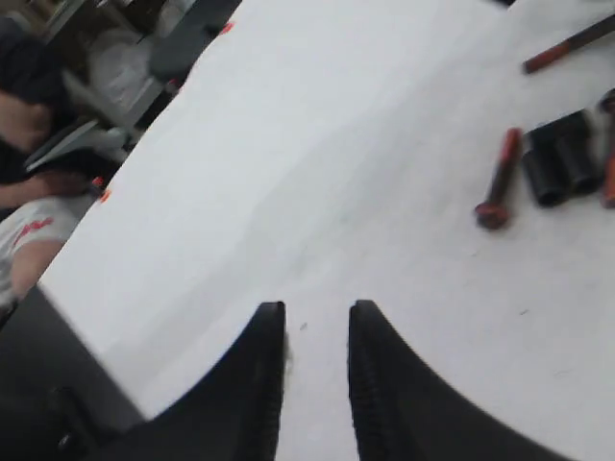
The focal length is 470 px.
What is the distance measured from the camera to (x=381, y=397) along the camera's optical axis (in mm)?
90

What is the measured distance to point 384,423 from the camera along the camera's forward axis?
0.087 metres

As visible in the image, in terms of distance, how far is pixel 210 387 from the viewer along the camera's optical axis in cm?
7.8

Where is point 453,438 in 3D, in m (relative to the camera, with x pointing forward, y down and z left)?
(0.067, 0.032, -0.020)

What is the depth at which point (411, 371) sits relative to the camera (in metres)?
0.087

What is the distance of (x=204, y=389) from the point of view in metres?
0.078

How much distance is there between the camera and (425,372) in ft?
0.289

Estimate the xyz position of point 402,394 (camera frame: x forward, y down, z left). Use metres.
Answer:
(0.080, 0.031, -0.015)

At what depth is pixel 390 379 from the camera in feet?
0.281

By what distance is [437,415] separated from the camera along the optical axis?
2.88 inches
